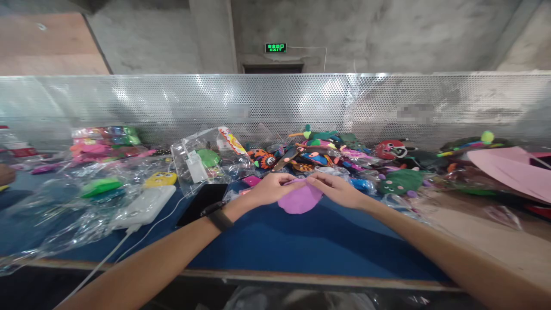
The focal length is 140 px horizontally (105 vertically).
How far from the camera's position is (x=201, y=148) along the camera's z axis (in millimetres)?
658

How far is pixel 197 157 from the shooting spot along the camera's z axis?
455 millimetres

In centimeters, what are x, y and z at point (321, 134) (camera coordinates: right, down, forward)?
(20.4, -11.7, 57.7)

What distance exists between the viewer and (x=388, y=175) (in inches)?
17.34

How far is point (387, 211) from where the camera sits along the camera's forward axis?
0.24m

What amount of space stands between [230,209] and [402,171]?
524 mm

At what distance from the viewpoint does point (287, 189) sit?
0.970 ft

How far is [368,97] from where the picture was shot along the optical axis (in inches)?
23.12

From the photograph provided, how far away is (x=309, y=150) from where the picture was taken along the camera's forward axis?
1.865 ft

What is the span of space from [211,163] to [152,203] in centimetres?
26.3

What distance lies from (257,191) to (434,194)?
53.9cm

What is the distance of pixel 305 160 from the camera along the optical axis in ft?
2.21

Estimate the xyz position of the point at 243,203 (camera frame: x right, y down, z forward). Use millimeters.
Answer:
(-58, 118, 253)

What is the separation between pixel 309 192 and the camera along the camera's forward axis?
313 millimetres

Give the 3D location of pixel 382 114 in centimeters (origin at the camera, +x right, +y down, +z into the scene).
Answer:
(49.6, -24.6, 61.6)
